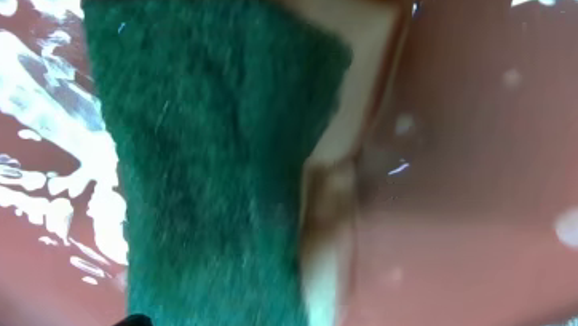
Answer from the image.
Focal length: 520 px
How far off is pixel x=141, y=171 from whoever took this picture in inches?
4.1 in
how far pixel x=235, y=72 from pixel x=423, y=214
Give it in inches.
2.6 in
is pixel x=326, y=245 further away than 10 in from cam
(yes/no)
No
